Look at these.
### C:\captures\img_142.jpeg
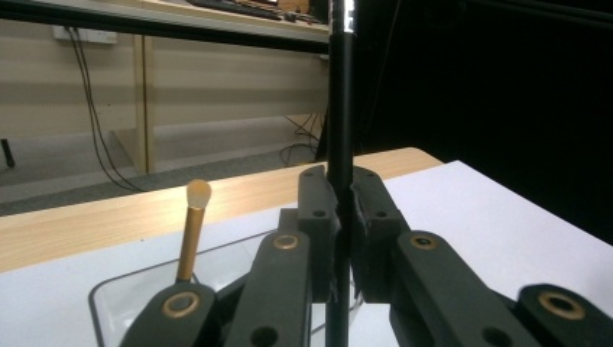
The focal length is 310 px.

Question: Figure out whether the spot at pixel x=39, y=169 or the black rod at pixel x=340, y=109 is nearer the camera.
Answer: black rod at pixel x=340, y=109

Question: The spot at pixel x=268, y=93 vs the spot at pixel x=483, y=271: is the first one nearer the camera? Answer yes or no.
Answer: No

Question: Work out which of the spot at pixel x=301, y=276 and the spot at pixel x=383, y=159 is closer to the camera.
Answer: spot at pixel x=301, y=276

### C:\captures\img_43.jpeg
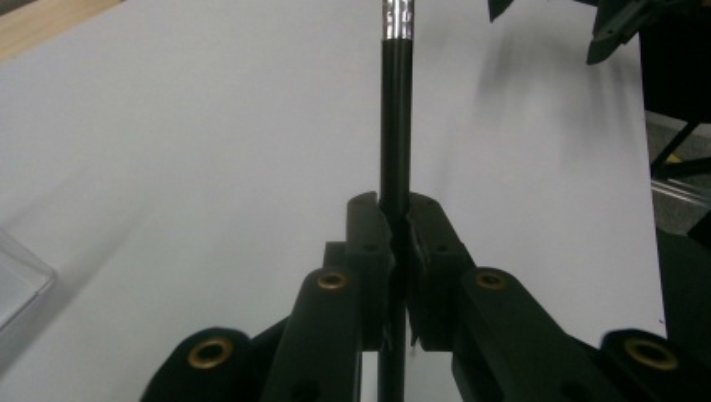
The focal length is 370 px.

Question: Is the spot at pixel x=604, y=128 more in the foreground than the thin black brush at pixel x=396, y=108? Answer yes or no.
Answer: No

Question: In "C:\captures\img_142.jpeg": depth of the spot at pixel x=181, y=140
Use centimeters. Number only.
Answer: 168.8

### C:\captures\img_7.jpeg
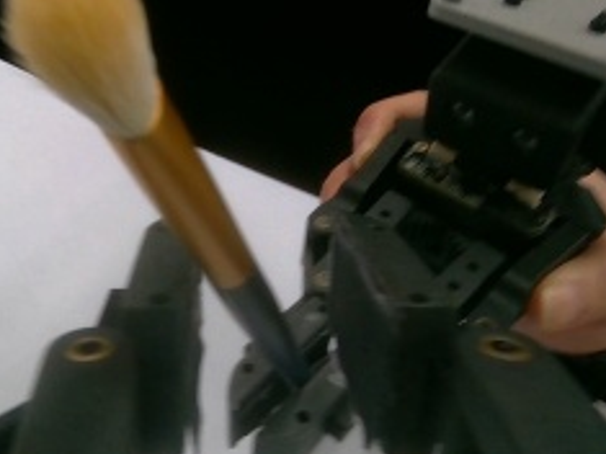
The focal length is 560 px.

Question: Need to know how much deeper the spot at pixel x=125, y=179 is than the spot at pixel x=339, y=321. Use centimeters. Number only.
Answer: 30.4

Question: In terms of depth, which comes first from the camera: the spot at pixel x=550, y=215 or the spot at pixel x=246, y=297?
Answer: spot at pixel x=246, y=297

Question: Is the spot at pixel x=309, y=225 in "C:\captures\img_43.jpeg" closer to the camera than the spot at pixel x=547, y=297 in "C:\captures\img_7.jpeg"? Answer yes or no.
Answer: No

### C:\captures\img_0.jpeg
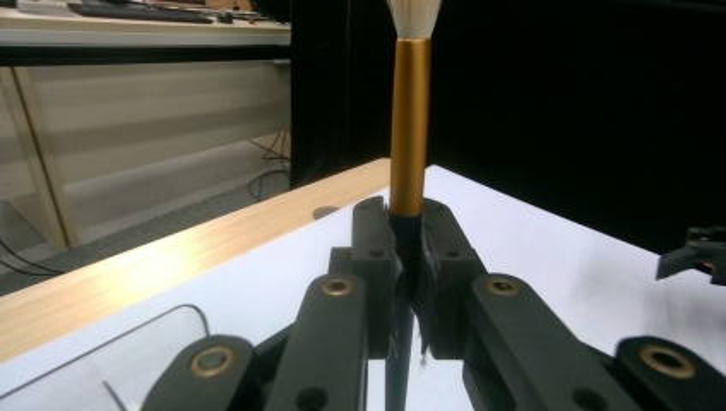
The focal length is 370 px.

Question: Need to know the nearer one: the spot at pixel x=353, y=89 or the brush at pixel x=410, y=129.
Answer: brush at pixel x=410, y=129

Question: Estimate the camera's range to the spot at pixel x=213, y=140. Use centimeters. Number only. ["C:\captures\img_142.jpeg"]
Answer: 181.6

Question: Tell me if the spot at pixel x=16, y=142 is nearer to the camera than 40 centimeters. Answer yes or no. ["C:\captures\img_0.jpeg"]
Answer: No

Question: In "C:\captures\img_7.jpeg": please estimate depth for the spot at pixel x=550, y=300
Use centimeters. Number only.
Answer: 16.9

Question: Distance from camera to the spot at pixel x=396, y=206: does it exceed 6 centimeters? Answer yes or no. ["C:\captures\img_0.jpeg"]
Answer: Yes

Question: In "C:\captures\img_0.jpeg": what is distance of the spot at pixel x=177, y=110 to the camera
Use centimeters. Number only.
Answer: 145.0

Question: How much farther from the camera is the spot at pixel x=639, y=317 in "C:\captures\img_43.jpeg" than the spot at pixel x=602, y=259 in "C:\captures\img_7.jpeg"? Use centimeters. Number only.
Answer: 3.7

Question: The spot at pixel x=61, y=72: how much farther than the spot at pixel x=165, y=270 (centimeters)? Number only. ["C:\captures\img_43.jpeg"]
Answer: 8.4

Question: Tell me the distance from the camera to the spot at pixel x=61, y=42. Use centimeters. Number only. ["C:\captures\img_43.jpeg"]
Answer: 30.7

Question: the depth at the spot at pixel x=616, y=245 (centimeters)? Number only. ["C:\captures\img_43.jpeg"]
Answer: 24.9

